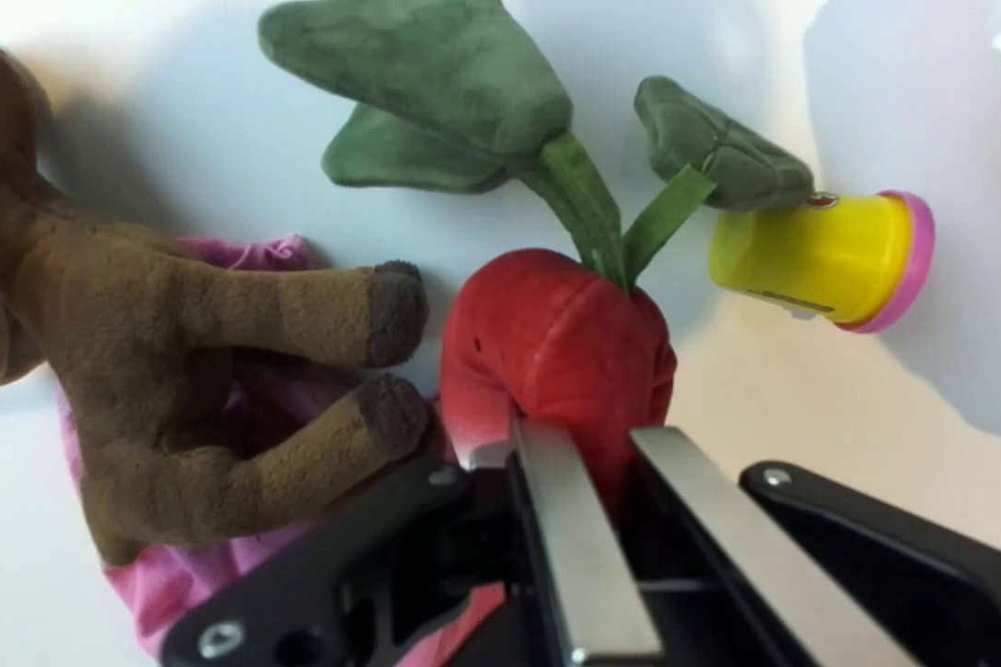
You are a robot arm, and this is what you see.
Find the true width of the yellow tub seen at (816, 259). Measure in mm. Answer: Roughly 41 mm
Give the depth of the yellow tub seen at (816, 259) relative to the camera. Measure in mm. Answer: Roughly 230 mm
The pink cloth seen at (278, 250) and the brown plush animal seen at (121, 287): distance (mm)? Answer: Roughly 65 mm
